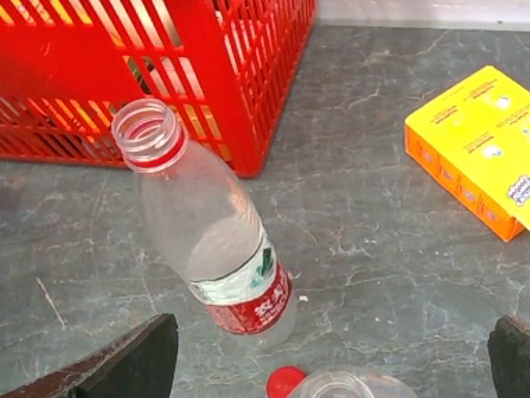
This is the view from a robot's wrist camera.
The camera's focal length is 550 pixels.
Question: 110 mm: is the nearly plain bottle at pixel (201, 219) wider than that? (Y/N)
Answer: N

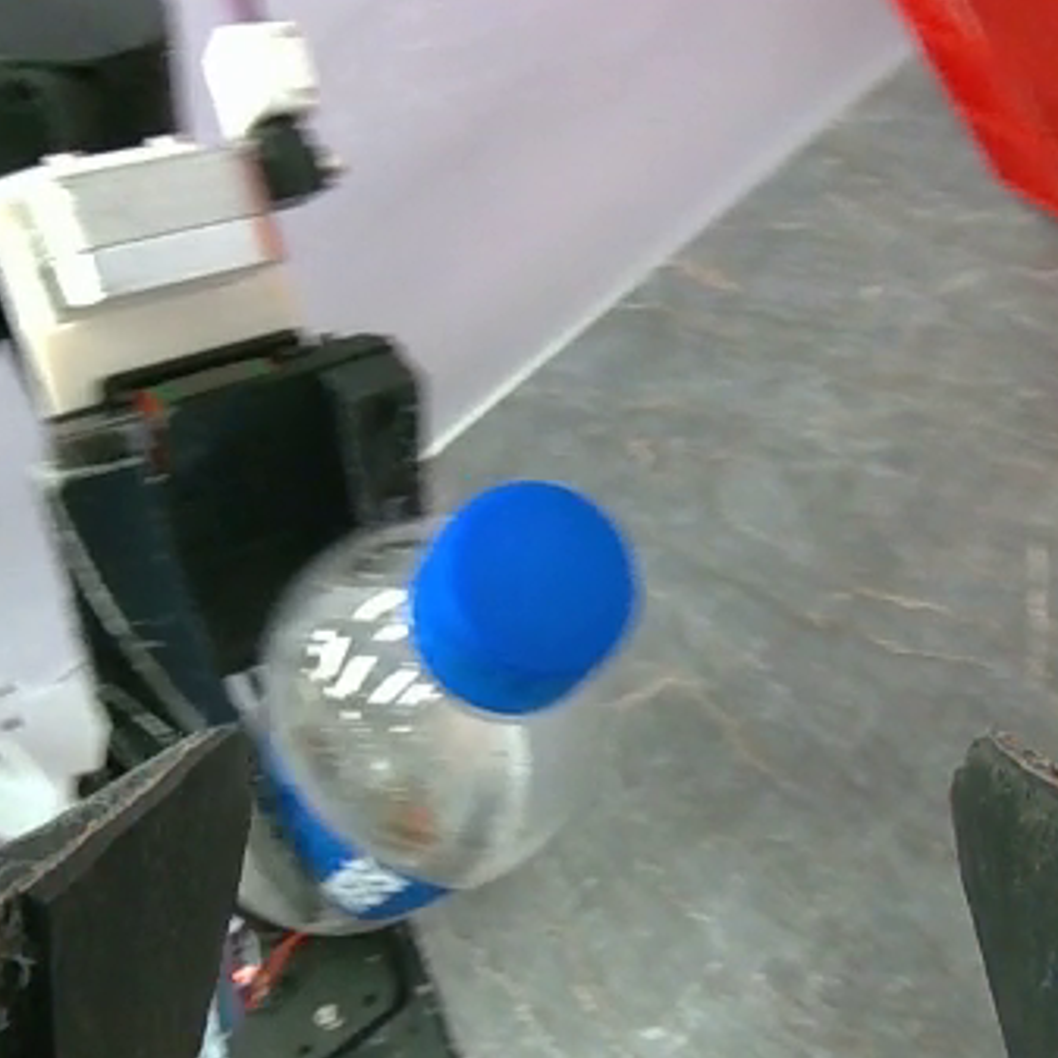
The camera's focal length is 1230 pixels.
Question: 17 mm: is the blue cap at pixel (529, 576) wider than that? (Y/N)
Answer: Y

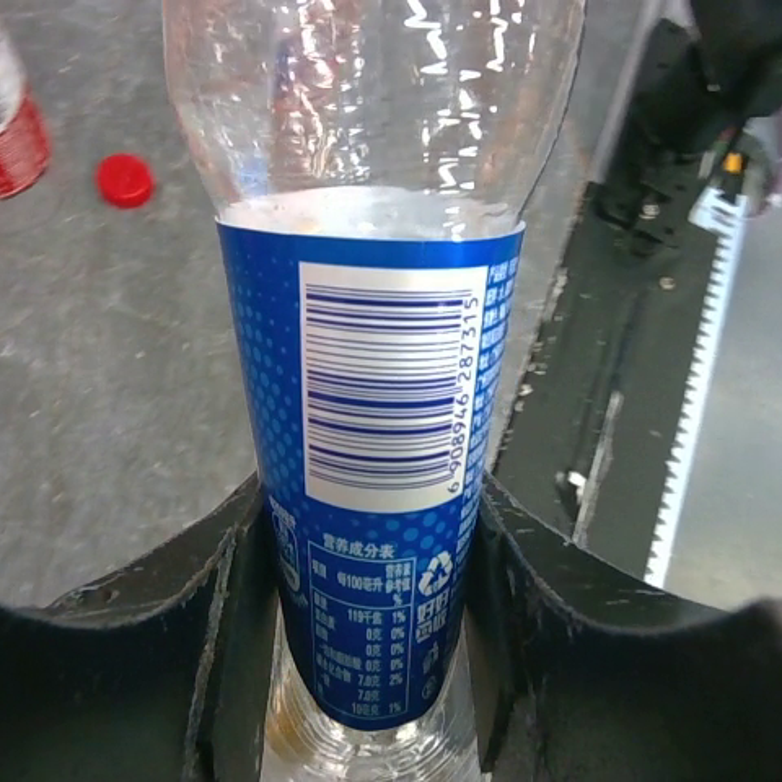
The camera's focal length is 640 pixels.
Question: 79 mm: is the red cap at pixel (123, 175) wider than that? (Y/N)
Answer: N

